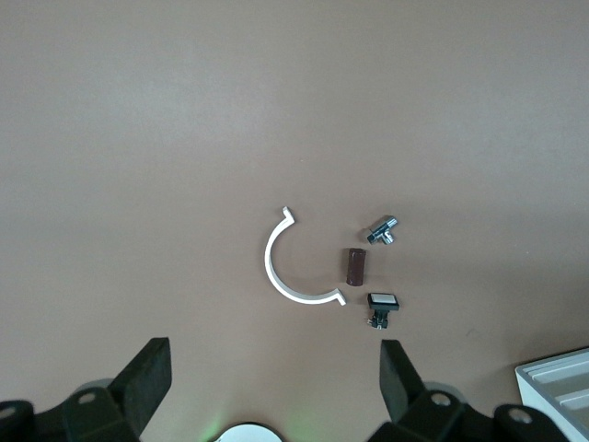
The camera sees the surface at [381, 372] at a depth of 6 inches.
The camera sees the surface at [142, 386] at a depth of 5 inches.
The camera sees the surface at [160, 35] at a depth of 22 inches.
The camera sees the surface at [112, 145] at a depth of 24 inches.
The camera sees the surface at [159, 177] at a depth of 24 inches.
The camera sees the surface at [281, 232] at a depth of 25 inches.
